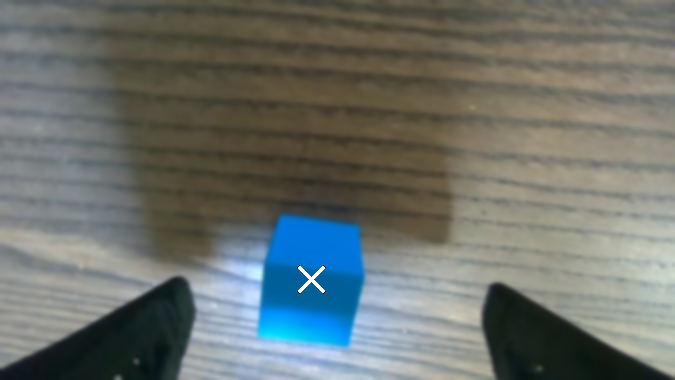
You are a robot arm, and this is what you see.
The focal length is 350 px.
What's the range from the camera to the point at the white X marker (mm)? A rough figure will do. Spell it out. ninety millimetres
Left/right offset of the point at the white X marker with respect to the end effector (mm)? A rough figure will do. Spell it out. left: seven millimetres
